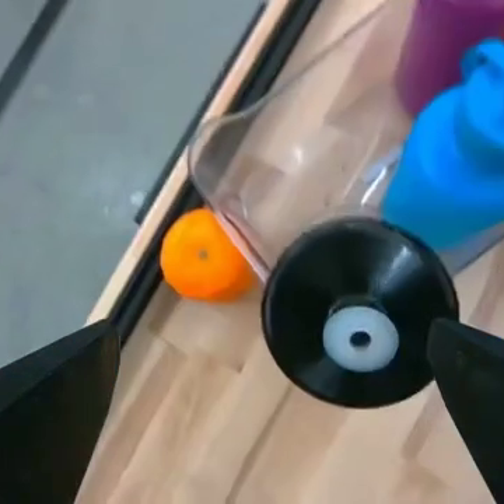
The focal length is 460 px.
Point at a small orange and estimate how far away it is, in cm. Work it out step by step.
Location: (206, 268)
Opposite edges: (173, 224), (227, 300)
Apparent span = sqrt((227 - 173)**2 + (300 - 224)**2) = 93 px
Actual span ~ 6.9 cm
Distance = focal length * actual span / apparent span = 460 * 6.9 / 93 = 34.1 cm
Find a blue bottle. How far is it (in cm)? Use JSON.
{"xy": [494, 130], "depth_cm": 17.9}
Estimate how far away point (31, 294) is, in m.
1.385
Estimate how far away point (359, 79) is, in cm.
38.3
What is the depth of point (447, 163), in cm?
22.2
